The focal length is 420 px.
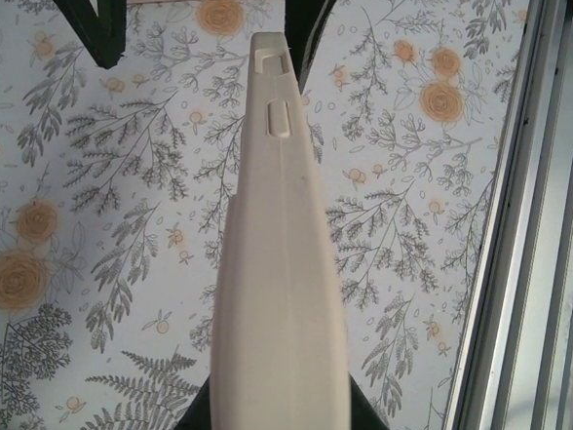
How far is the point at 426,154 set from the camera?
35.4cm

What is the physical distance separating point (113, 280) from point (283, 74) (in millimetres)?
239

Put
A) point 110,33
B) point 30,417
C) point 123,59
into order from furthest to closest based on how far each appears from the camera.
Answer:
point 123,59 > point 30,417 > point 110,33

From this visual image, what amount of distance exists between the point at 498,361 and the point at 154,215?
0.28 meters

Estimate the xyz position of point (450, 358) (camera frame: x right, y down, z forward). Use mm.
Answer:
(122, 107, 318)

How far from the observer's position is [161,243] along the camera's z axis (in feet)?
0.99

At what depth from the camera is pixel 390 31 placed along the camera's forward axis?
377 millimetres

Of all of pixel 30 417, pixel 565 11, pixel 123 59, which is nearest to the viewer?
pixel 30 417

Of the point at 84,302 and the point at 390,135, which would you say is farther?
the point at 390,135

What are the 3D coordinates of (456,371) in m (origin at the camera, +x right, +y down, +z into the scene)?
(0.126, 0.116, 0.316)

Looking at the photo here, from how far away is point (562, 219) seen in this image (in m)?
0.36

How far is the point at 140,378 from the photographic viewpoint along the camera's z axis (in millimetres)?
278

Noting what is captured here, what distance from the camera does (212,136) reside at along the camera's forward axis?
0.33 metres

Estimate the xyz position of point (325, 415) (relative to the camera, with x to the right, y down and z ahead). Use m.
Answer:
(0.005, 0.026, 0.054)

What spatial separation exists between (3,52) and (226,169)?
0.637 feet

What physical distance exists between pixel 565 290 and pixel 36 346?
15.63 inches

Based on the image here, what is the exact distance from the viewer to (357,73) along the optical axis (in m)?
0.36

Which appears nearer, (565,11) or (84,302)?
(84,302)

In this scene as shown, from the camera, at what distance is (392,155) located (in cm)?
34.9

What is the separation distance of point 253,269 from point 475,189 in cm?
33.4

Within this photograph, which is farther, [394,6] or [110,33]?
[394,6]

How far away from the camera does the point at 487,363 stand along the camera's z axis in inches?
12.63

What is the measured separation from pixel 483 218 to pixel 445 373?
0.13 metres
